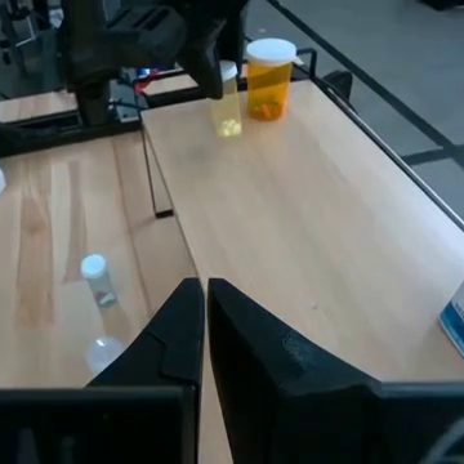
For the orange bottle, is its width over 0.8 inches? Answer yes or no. yes
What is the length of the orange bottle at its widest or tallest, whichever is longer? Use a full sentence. From one end to the other, the orange bottle is roughly 3.0 inches.
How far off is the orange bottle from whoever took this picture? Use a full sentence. The distance between the camera and the orange bottle comes out to 15.3 inches.
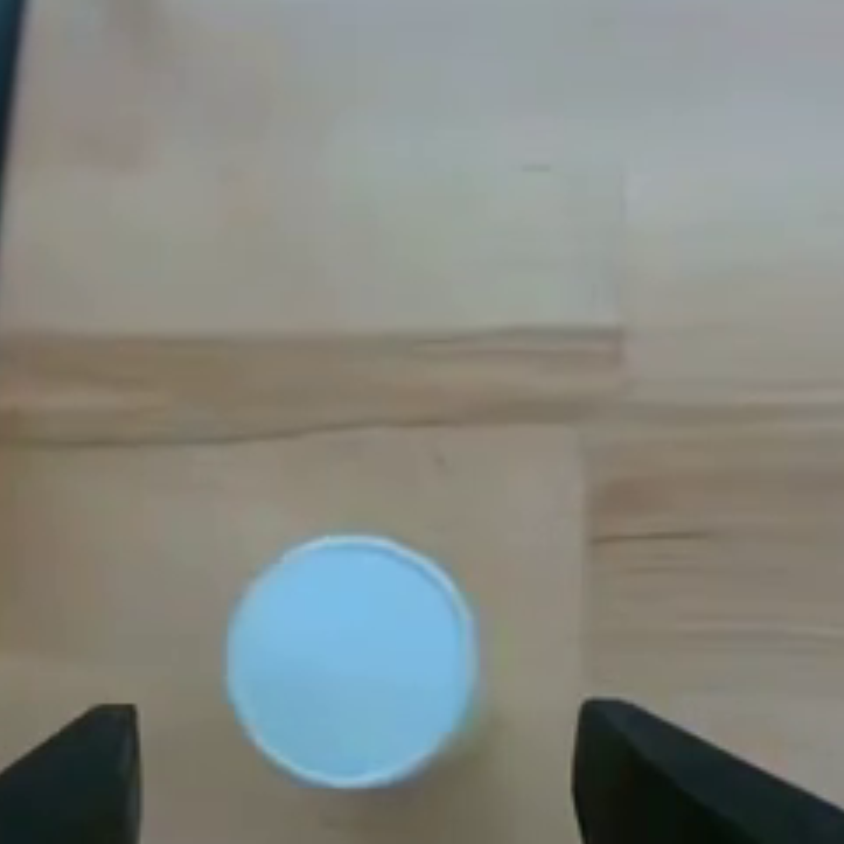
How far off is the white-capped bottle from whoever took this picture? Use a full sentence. The distance between the camera and the white-capped bottle comes out to 4.7 inches.
